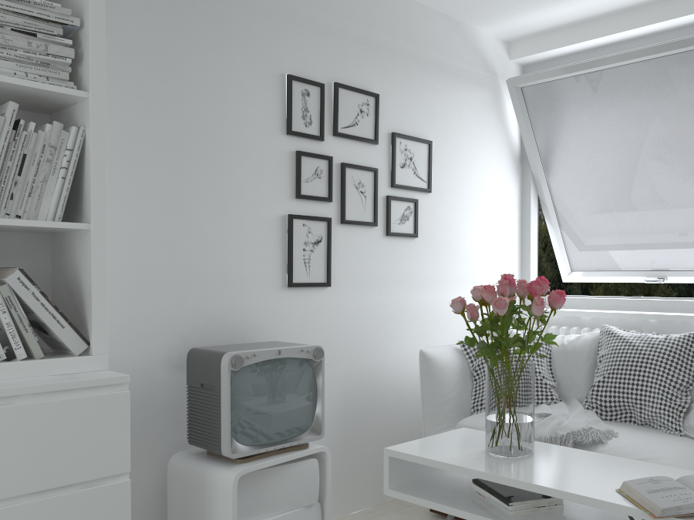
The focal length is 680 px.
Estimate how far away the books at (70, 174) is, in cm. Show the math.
Endpoints: (84, 126), (57, 221)
Real size: about 29.2 cm
Size in pixels = sqrt((84 - 57)^2 + (221 - 126)^2) = 99 px
Distance from the camera = focal length * real size / size in pixels = 680 * 29.2 / 99 = 200.6 cm
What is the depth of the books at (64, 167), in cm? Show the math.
Endpoints: (74, 126), (50, 220)
Real size: about 28.9 cm
Size in pixels = sqrt((74 - 50)^2 + (220 - 126)^2) = 97 px
Distance from the camera = focal length * real size / size in pixels = 680 * 28.9 / 97 = 202.6 cm
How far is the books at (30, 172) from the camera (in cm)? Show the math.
Endpoints: (42, 127), (20, 218)
Real size: about 26.8 cm
Size in pixels = sqrt((42 - 20)^2 + (218 - 127)^2) = 94 px
Distance from the camera = focal length * real size / size in pixels = 680 * 26.8 / 94 = 193.9 cm
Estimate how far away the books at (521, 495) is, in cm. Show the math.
Endpoints: (472, 481), (561, 503)
Real size: about 29.8 cm
Size in pixels = sqrt((561 - 472)^2 + (503 - 481)^2) = 92 px
Distance from the camera = focal length * real size / size in pixels = 680 * 29.8 / 92 = 220.3 cm
